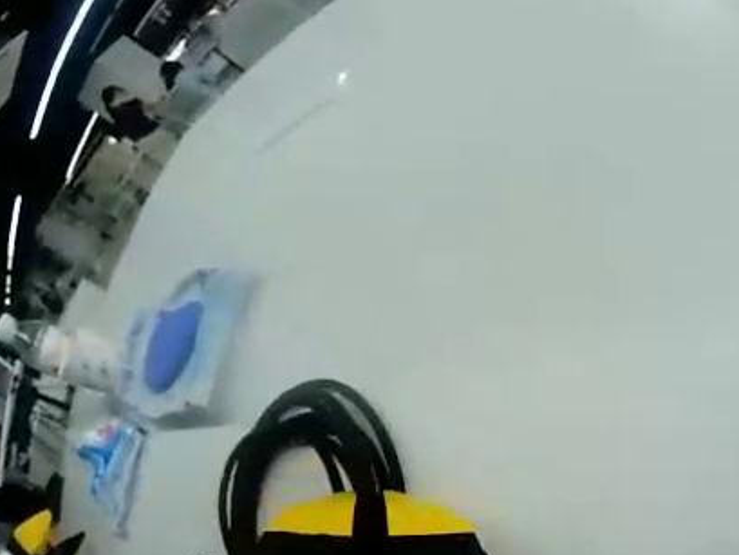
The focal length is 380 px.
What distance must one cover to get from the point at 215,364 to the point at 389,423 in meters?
0.130

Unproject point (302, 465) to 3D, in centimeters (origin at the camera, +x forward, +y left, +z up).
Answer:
(15.0, 2.9, -8.1)

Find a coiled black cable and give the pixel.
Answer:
[304,442]

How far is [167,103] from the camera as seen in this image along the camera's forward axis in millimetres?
2623

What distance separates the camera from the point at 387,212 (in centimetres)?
19.6

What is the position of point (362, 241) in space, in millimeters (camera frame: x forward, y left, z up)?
(198, 4, 19)

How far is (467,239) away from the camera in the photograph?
0.507 ft

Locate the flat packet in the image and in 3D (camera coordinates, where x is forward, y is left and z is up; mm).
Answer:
[181, 338], at (264, 144, -44)

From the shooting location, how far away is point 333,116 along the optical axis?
30.9 cm

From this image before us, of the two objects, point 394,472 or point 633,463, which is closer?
point 633,463

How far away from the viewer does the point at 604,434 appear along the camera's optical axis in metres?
0.087

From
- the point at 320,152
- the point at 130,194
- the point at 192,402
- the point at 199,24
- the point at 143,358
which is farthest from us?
the point at 130,194

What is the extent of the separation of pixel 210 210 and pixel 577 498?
42.8cm

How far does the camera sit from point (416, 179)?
0.638ft

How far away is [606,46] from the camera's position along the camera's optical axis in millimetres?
153

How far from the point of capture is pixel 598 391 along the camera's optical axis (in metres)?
0.094

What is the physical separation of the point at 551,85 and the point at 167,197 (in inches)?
28.11

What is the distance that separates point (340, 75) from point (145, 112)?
354.9 cm

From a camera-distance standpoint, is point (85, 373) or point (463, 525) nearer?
point (463, 525)
